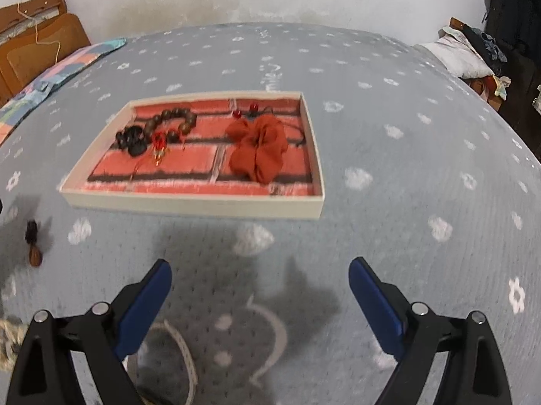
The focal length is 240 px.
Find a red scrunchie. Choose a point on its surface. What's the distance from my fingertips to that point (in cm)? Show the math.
Where the fingertips would meet: at (260, 258), depth ≈ 12.9 cm
Red scrunchie: at (261, 140), depth ≈ 27.3 cm
Forward = object depth - fingertip depth = 27.3 - 12.9 = 14.4 cm
Right of the fingertips ≈ 0.2 cm
Down from the fingertips ≈ -9.8 cm
Total distance = √(forward² + right² + down²) = √(14.4² + 0.2² + (-9.8)²) = 17.4 cm
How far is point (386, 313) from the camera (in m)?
0.072
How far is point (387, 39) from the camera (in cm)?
101.4
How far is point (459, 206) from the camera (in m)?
0.243
